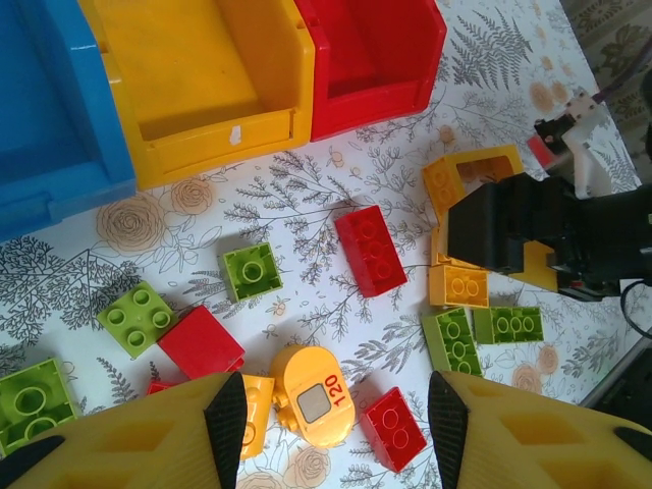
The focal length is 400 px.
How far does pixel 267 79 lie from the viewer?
0.28m

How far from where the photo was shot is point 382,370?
0.30 metres

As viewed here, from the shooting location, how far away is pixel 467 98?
41.1cm

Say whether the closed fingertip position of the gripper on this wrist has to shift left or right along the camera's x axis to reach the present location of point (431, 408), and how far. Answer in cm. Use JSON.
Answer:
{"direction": "right", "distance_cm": 2.2}

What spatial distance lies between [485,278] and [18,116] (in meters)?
0.35

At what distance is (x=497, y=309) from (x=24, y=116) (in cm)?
37.2

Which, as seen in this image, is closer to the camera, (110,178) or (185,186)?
(110,178)

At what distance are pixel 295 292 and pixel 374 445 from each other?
0.12 m

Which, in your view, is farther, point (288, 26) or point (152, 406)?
point (288, 26)

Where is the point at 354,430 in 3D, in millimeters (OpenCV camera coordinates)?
(18, 133, 284)

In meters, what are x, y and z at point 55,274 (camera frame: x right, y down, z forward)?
(-0.157, 0.017, 0.225)

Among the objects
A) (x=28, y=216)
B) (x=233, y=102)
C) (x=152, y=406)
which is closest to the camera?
(x=152, y=406)

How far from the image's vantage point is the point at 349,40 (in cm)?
35.4

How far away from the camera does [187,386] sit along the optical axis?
82 millimetres

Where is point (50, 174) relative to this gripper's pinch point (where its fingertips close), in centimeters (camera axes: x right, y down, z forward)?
(-13.3, -6.7, 9.1)

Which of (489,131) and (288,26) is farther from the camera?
(489,131)

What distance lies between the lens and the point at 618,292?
288 millimetres

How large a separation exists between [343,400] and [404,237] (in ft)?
0.48

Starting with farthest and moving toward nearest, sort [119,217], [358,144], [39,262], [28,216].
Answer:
[358,144], [119,217], [39,262], [28,216]

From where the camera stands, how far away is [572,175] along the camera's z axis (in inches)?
11.32

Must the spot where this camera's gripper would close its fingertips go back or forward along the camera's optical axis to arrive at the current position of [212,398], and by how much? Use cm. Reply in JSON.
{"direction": "back", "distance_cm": 1.8}

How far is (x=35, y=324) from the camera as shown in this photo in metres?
0.22

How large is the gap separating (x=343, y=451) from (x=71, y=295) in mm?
203

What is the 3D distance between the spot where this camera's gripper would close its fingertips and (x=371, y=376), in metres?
0.22

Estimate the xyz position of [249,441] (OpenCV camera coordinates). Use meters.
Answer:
(-0.046, 0.111, 0.223)

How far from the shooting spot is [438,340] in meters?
0.31

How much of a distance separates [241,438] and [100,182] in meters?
0.16
